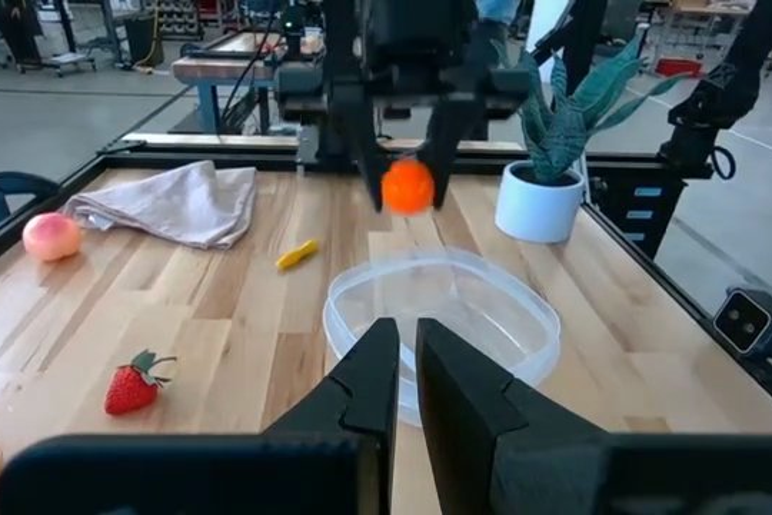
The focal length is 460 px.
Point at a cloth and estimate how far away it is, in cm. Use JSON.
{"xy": [189, 205], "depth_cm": 57.6}
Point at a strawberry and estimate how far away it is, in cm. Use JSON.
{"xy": [135, 386], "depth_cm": 32.6}
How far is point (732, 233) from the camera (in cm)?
230.2
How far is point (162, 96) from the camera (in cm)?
445.6
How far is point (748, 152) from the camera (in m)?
3.370
